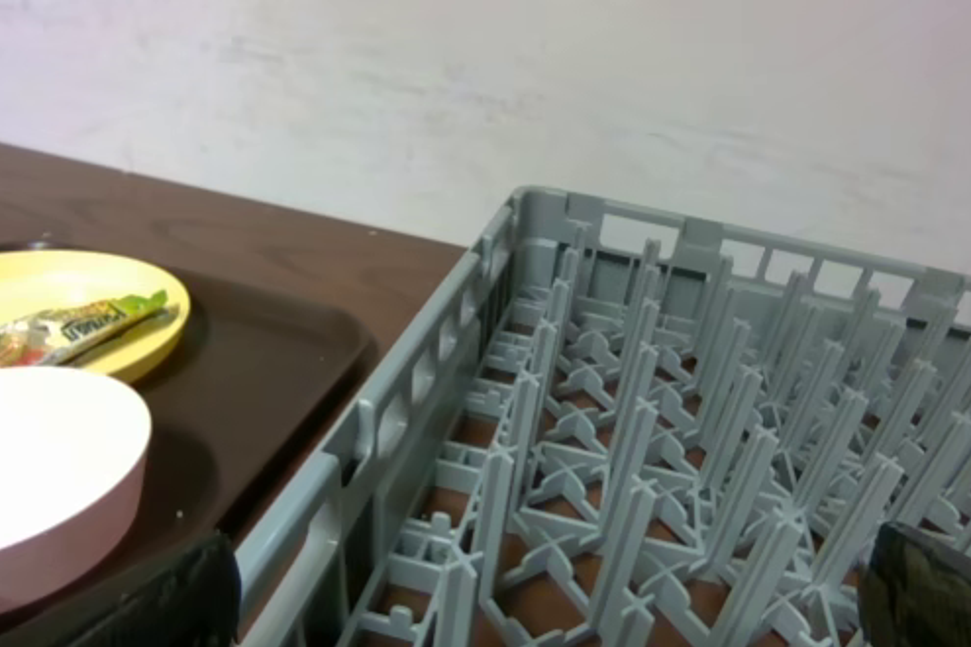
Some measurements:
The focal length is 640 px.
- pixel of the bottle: Can't see any bottle.
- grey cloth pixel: Can't see any grey cloth.
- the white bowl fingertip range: 31.4 centimeters.
